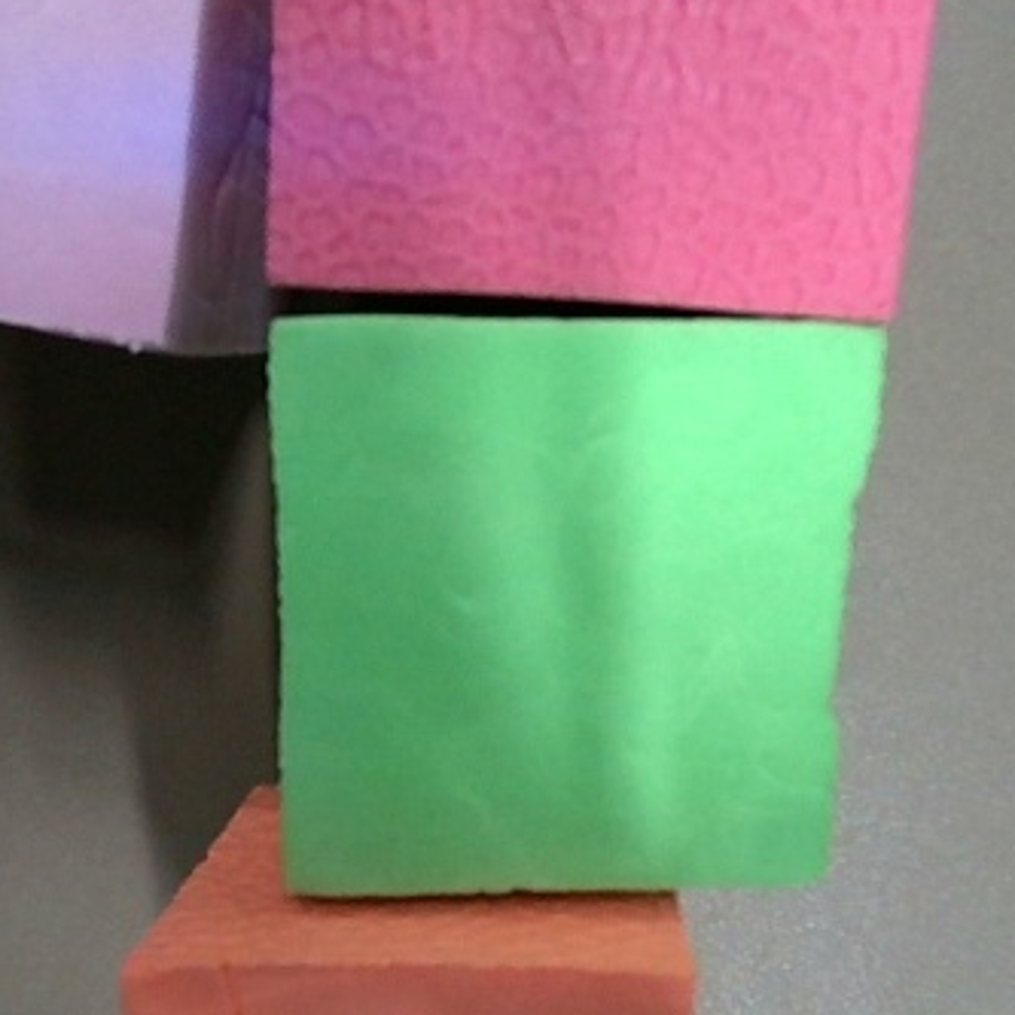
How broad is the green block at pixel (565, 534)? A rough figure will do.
about 0.06 meters
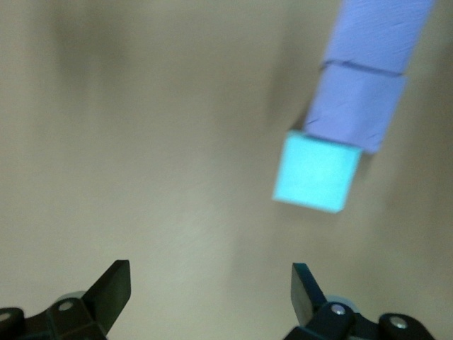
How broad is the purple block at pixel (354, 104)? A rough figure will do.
about 0.06 meters
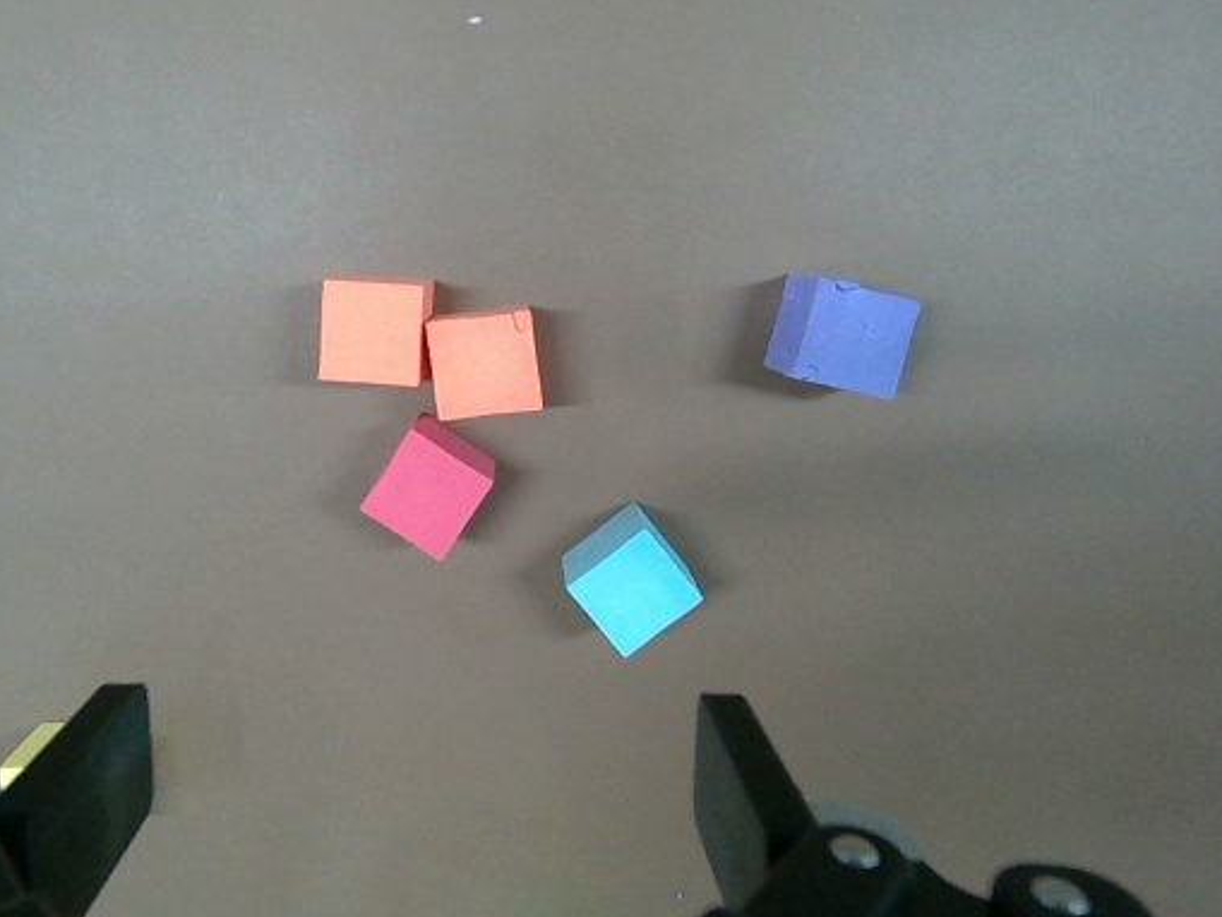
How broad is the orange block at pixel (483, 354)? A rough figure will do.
about 0.06 meters
